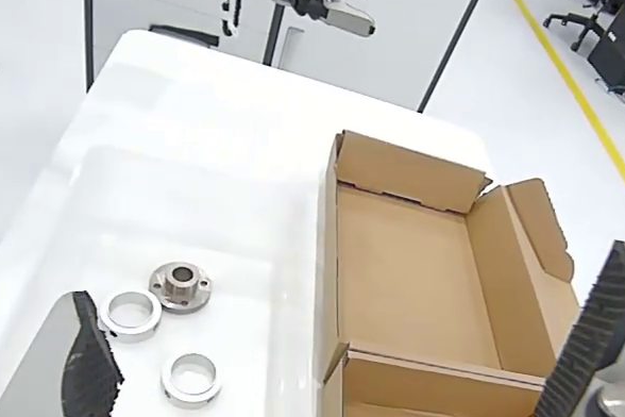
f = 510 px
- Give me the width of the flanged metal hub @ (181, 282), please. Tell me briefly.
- The flanged metal hub @ (181, 282) is roughly 5.3 cm across.
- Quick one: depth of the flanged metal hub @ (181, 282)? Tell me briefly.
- In this image, the depth of the flanged metal hub @ (181, 282) is roughly 45.7 cm.
